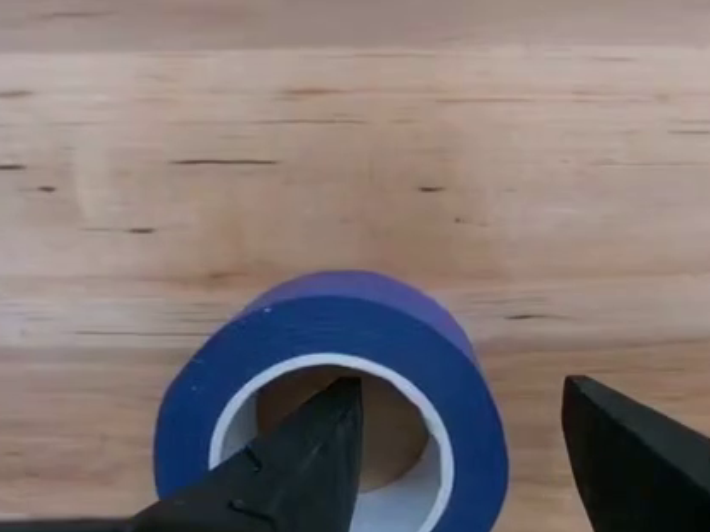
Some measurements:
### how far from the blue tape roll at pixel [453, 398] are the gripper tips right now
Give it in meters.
~0.013m.

